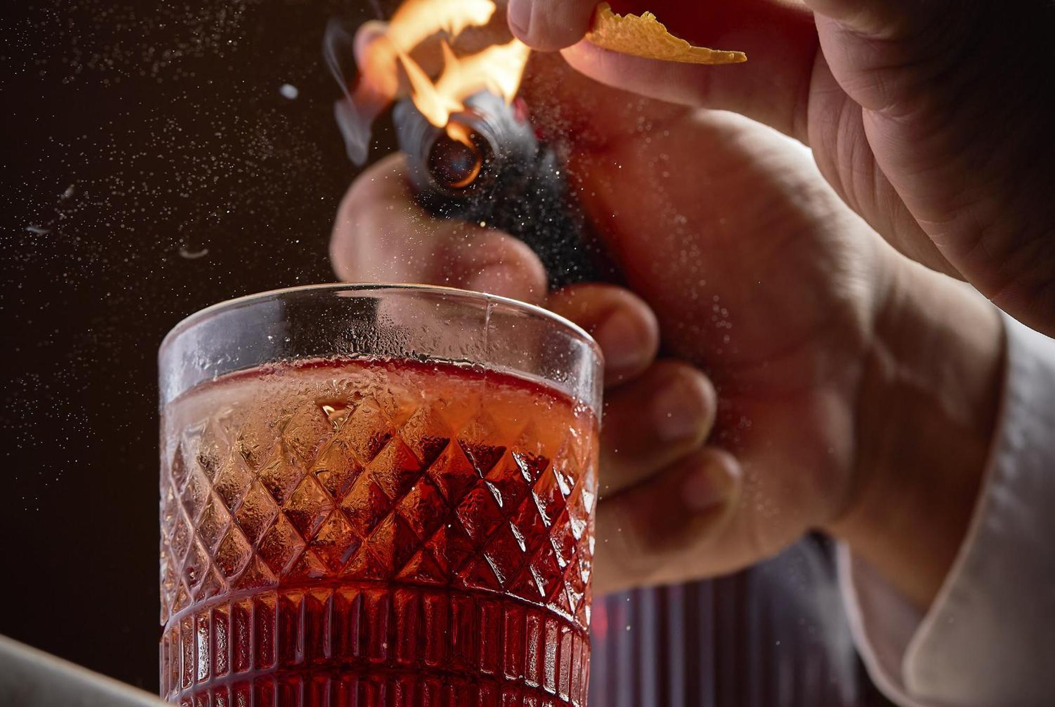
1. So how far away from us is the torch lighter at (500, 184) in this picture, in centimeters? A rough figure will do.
38 cm
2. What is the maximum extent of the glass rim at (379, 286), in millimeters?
76 mm
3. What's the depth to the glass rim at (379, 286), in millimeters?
285 mm
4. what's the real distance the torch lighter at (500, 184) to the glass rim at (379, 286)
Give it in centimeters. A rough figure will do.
10 cm
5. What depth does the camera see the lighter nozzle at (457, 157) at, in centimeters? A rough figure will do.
35 cm
